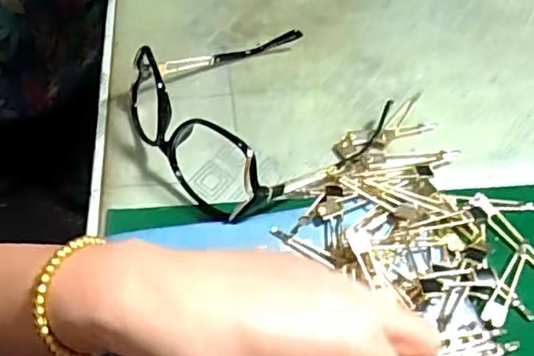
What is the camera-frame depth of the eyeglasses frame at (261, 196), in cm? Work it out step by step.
Edge pixels: (133, 79), (379, 138)
True span across the line of sight ≈ 17.1 cm
Apparent span = √((379 − 133)² + (138 − 79)²) = 253 px
Focal length ≈ 610 px
Distance from the camera = focal length × true span / apparent span = 610 × 17.1 / 253 = 41.2 cm
